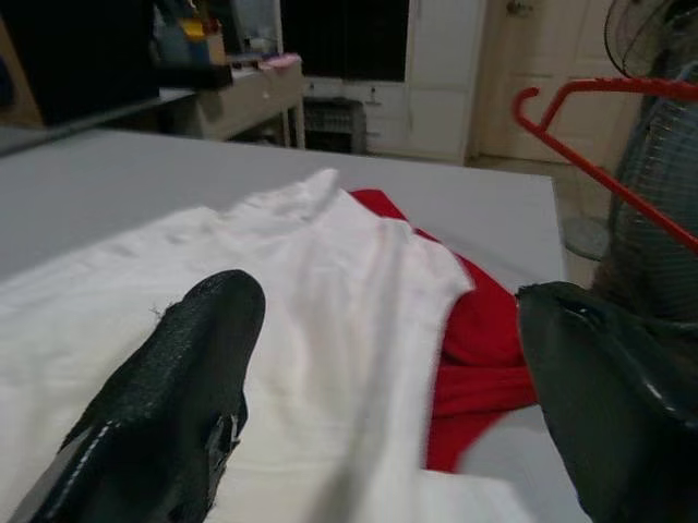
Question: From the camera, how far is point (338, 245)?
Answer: 385 mm or so.

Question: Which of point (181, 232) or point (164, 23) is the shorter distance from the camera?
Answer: Point (181, 232) is closer to the camera.

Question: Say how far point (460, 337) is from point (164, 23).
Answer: Roughly 1071 mm.

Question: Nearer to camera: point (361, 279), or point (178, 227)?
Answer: Point (361, 279) is closer.

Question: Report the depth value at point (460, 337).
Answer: Looks like 276 mm.

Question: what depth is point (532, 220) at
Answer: Roughly 434 mm from the viewpoint.

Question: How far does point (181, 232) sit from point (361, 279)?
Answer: About 183 mm.

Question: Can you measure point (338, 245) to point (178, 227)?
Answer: 159 mm or so.

